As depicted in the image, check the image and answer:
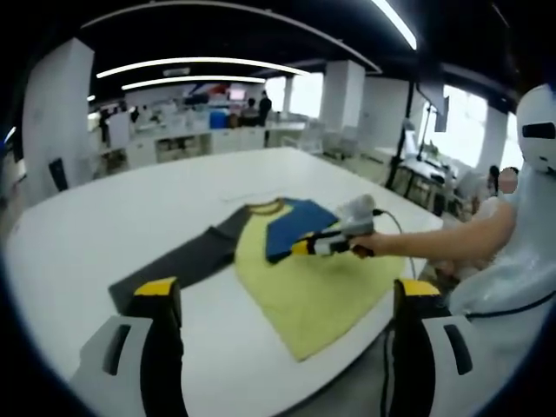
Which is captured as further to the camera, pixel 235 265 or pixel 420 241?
pixel 235 265

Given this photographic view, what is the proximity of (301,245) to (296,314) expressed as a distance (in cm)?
15.4

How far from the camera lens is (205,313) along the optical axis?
258 mm

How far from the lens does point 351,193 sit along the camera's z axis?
0.765m

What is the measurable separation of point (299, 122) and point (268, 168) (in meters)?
3.894

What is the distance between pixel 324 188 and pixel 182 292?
2.163 ft

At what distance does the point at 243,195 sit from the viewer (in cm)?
65.4

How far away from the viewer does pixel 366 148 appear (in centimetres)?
486.3

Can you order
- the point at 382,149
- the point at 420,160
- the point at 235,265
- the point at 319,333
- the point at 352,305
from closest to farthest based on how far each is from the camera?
1. the point at 319,333
2. the point at 352,305
3. the point at 235,265
4. the point at 420,160
5. the point at 382,149

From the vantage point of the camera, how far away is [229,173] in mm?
832

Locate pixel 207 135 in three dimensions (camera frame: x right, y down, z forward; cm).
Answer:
(-111.7, -95.7, 234.5)

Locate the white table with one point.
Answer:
(104, 226)

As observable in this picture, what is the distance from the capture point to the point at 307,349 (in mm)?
220

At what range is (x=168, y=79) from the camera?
452.8cm

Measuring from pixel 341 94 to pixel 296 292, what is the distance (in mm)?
4597

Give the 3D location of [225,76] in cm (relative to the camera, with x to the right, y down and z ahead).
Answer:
(-236.7, -500.3, 573.5)

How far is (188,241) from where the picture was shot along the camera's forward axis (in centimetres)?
40.8

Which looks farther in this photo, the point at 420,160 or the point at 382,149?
the point at 382,149
